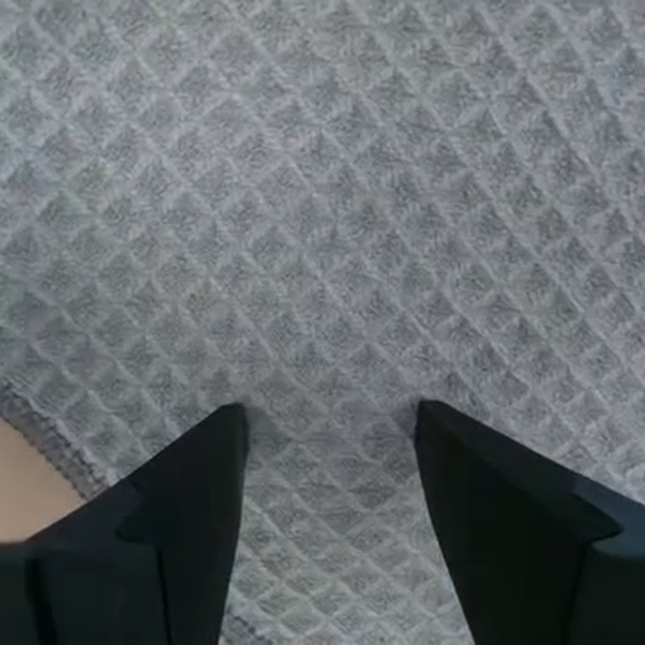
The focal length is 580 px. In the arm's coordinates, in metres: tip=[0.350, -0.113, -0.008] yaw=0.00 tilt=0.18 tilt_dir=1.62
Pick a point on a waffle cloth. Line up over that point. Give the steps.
Waffle cloth: pixel (316, 208)
Spot straight below the gripper: (325, 429)
Offset right in the picture ~ -0.003 m
Offset up in the picture ~ 0.041 m
Picture right, in the arm's axes = (cos(yaw), sin(yaw)) = (cos(0.00), sin(0.00)) = (1.000, 0.000)
Picture up, in the arm's axes = (-sin(yaw), cos(yaw)) = (0.000, 1.000)
Move = offset right * picture right + offset up * picture up = -0.003 * (1.000, 0.000) + 0.041 * (0.000, 1.000) = (-0.003, 0.041) m
Goal = tip + move = (0.350, -0.113) + (-0.003, 0.041) = (0.347, -0.072) m
Distance to move = sqrt((-0.003)**2 + 0.041**2) = 0.041 m
Already lined up (within 0.02 m)? 0.041 >= 0.02, so no
